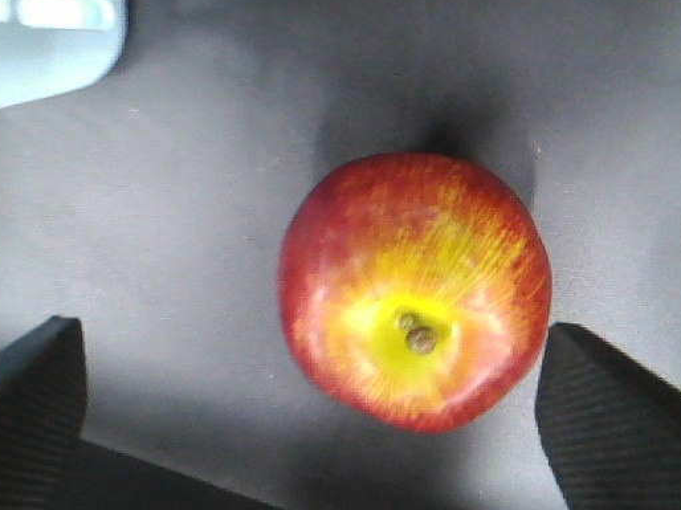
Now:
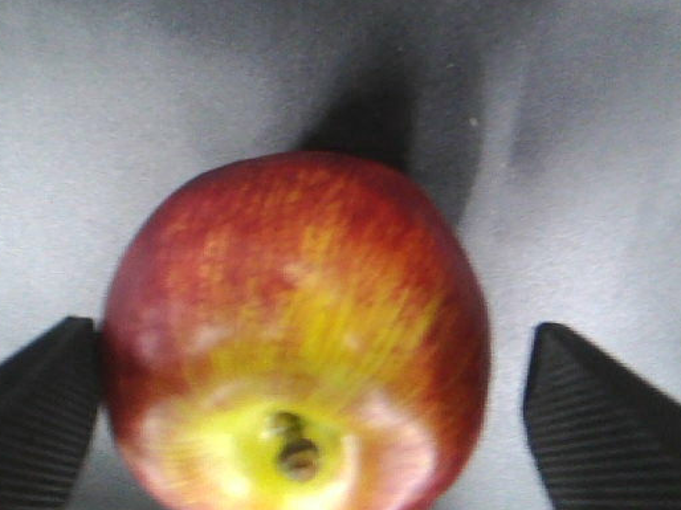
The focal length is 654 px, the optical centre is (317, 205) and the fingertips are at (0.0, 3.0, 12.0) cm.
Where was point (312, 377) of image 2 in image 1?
[442, 276]
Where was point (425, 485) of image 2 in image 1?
[504, 366]
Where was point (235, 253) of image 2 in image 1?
[393, 198]
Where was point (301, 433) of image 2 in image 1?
[421, 324]
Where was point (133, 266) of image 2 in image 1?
[314, 208]
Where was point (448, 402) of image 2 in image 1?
[525, 309]
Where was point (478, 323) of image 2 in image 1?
[546, 267]
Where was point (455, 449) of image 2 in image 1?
[526, 345]
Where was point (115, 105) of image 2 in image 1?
[271, 119]
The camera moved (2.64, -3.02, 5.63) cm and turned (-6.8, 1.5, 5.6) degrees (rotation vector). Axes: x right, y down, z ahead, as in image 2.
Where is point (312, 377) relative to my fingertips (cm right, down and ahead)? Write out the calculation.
Same point in image 1: (442, 276)
Lens distortion: small
Corrected for the turn = (442, 276) rotated by (6.8, -1.5, -5.6) degrees = (426, 187)
Shift in y = 187 − 377 = -190 px
Pixels from centre = 187 − 205 = -18 px
Depth = (focal length × move down − pixels from centre × move ahead) / shift = (654 × (-3.02) − (-18) × 5.63) / (-190) = (-1975.08 − (-101.34)) / (-190) = -1873.74 / (-190) = 9.9 cm
Right of the camera = (x − centre x) × depth / focal length = (312 − 317) × 9.9 / 654 = -0.1 cm
Down from the camera = (y − centre y) × depth / focal length = (377 − 205) × 9.9 / 654 = 2.6 cm
Offset = (right, down, depth) − fingertips = (-0.1, 2.6, 9.9) − (0.0, 3.0, 12.0) = (-0.1, -0.4, -2.1) cm
Between the fingers? maybe
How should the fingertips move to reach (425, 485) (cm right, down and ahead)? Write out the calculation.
Same point in image 1: (504, 366)
Lens distortion: small
Corrected for the turn = (504, 366) rotated by (6.8, -1.5, -5.6) degrees = (493, 267)
Shift in y = 267 − 485 = -218 px
Pixels from centre = 267 − 205 = 62 px
Depth = (focal length × move down − pixels from centre × move ahead) / shift = (654 × (-3.02) − 62 × 5.63) / (-218) = (-1975.08 − 349.06) / (-218) = -2324.14 / (-218) = 10.7 cm
Right of the camera = (x − centre x) × depth / focal length = (425 − 317) × 10.7 / 654 = 1.8 cm
Down from the camera = (y − centre y) × depth / focal length = (485 − 205) × 10.7 / 654 = 4.6 cm
Offset = (right, down, depth) − fingertips = (1.8, 4.6, 10.7) − (0.0, 3.0, 12.0) = (1.8, 1.6, -1.3) cm
Between the fingers? yes
